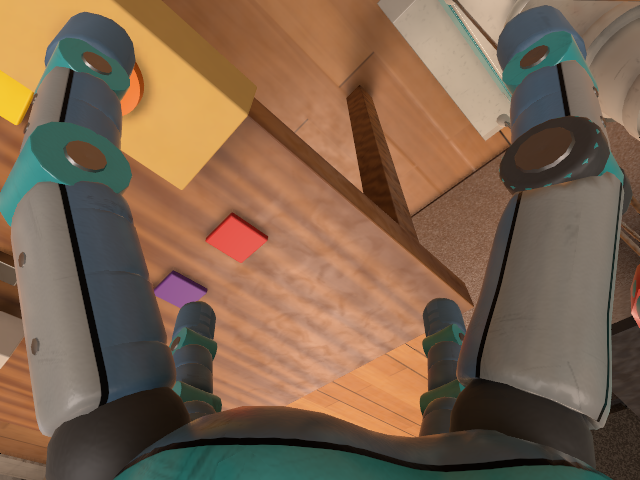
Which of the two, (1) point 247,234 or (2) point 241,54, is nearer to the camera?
(1) point 247,234

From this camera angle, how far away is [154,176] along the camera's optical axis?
14.43 inches

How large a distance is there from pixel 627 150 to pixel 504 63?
4.878ft

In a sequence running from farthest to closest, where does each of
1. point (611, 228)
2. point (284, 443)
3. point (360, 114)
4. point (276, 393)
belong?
1. point (360, 114)
2. point (276, 393)
3. point (611, 228)
4. point (284, 443)

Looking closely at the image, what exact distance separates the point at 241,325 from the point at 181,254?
5.72 inches

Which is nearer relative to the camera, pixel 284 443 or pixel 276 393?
pixel 284 443

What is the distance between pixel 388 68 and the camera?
104.7cm

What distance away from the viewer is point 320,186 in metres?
0.376

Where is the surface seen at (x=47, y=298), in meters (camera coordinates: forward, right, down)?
(0.047, -0.034, 0.007)

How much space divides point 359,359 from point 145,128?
0.452 m

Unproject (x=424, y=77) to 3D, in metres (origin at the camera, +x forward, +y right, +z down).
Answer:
(1.064, 0.298, -0.463)

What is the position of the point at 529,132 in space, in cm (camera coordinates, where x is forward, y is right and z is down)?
(6.4, 3.6, -1.8)

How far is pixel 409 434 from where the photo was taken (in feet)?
8.678

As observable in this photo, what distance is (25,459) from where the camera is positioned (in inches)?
111.86

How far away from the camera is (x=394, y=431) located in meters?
2.609

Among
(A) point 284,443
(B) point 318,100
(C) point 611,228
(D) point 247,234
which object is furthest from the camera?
(B) point 318,100

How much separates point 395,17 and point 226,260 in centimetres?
73.3

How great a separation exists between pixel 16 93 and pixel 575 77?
1.278ft

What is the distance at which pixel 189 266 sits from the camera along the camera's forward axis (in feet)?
1.467

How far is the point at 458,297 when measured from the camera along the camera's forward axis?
49.0cm

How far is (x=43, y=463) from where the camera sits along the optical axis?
9.560 feet

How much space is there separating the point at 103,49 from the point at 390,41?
1074 mm

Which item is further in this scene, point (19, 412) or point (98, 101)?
point (19, 412)
